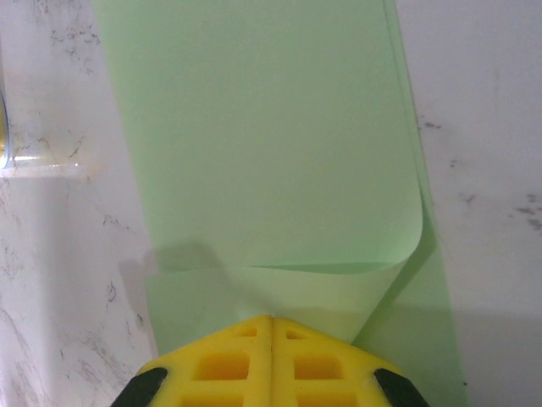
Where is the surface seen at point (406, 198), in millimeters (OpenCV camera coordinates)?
(27, -1, 65)

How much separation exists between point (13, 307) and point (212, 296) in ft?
0.99

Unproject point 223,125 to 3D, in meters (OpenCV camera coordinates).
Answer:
(-0.013, -0.023, 0.094)

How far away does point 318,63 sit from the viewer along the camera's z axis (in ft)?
0.24

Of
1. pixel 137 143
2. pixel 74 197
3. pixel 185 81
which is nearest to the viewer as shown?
pixel 185 81

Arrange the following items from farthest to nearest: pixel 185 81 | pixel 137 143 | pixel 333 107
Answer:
pixel 137 143, pixel 185 81, pixel 333 107

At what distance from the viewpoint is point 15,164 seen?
0.751 feet

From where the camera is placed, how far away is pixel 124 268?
148 mm

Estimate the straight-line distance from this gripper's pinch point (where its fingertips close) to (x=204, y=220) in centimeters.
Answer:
4.0

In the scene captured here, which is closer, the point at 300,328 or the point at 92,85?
the point at 300,328

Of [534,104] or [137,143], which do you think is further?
[137,143]

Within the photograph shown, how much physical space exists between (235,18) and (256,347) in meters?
0.08

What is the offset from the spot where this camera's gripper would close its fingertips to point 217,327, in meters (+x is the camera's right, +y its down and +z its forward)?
(-0.018, 0.004, 0.018)

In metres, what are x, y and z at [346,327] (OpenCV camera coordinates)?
(0.018, 0.029, 0.079)

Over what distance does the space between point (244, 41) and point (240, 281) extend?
66mm

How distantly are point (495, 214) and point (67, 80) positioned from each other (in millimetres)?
177

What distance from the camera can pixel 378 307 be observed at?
2.86 inches

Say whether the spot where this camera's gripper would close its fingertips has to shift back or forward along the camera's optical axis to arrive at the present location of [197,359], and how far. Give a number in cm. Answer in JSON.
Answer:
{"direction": "back", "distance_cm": 2.5}

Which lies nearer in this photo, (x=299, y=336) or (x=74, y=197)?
(x=299, y=336)

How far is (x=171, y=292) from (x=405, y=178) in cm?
9.6

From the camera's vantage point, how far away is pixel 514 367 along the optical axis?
5.8cm

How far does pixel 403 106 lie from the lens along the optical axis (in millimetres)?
63

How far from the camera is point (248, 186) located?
0.09m

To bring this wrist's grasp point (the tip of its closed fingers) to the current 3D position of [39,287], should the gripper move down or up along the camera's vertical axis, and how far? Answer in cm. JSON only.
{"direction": "down", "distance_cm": 2.4}

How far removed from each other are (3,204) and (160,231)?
229mm

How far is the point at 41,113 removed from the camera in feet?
0.60

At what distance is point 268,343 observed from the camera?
0.07 m
